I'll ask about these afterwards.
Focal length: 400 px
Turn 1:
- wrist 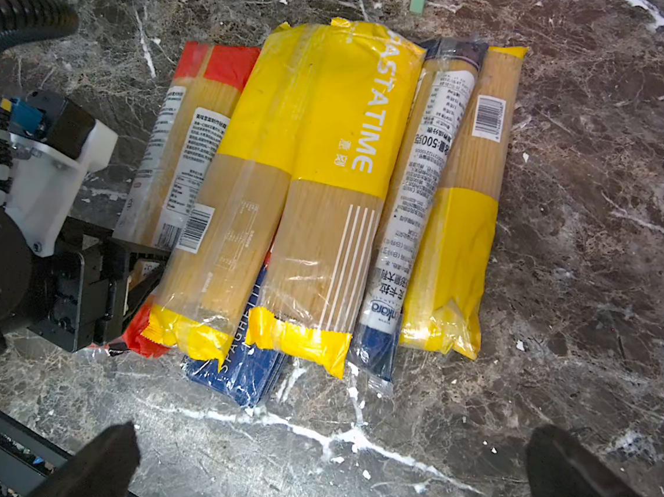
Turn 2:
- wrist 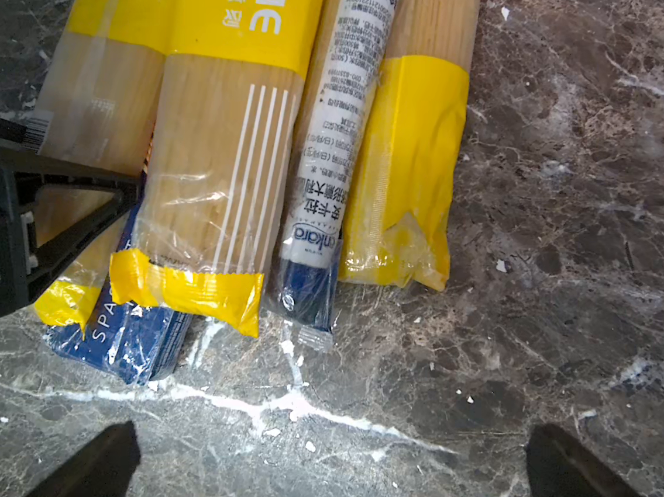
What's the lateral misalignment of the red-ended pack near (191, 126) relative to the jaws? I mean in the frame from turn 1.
The horizontal offset in the image from the tool tip to the red-ended pack near (191, 126) is 4.7 inches left.

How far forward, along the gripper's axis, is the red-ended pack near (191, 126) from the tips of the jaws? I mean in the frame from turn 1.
The along-axis distance from the fingertips to the red-ended pack near (191, 126) works out to 11.5 inches.

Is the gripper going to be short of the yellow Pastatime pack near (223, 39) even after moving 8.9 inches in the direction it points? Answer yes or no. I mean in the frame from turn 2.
no

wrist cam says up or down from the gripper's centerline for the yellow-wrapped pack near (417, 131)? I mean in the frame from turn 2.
For pointing at the yellow-wrapped pack near (417, 131), the required shift in the wrist image is up.

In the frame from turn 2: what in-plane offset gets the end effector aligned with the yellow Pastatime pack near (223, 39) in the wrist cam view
Getting the TCP in line with the yellow Pastatime pack near (223, 39) takes 2.1 inches left and 2.9 inches up.

